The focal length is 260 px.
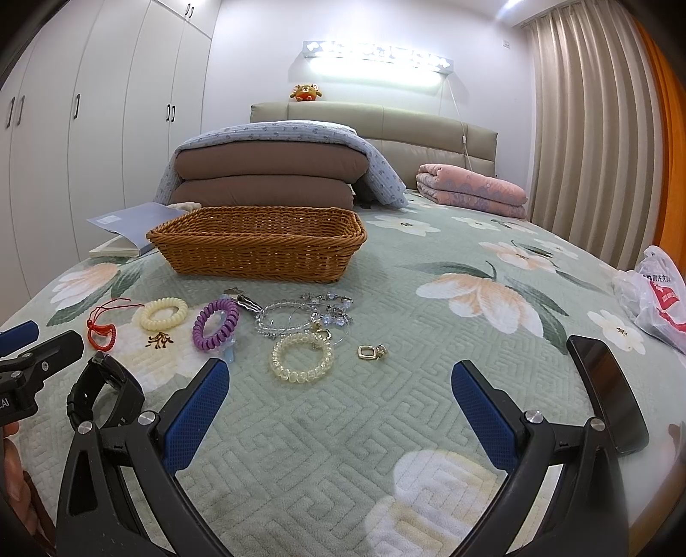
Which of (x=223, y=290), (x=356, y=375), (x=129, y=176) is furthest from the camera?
(x=129, y=176)

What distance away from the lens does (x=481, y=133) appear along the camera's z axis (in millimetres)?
1574

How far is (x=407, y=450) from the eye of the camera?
0.131 m

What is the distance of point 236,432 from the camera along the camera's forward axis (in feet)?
0.434

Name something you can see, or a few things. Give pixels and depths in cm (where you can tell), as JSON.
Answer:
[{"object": "black phone", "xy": [609, 394]}, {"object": "rectangular brown wicker basket", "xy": [257, 249], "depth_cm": 28.0}, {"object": "green quilted floral bedspread", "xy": [343, 429], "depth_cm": 14.4}, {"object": "silver metal clip", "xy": [245, 298], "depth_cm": 25.7}, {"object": "translucent spiral band", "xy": [301, 358]}, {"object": "small gold metal charm", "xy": [372, 351], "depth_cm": 21.2}]

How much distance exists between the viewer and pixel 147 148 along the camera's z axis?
1120 millimetres

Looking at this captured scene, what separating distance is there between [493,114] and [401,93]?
822 mm

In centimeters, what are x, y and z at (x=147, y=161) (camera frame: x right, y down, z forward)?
(-119.8, -76.4, 115.7)

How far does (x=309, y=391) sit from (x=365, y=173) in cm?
76.7

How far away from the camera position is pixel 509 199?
120.6 centimetres

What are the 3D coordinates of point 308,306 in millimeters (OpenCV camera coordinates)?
(-34, 22, 269)

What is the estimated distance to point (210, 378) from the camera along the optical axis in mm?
89

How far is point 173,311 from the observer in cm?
23.7

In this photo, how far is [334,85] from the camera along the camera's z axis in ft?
5.212

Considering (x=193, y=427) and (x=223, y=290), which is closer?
(x=193, y=427)

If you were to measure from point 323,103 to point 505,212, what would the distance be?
1.392m

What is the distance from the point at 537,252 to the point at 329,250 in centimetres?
64.8

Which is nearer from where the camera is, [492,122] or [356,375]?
[356,375]
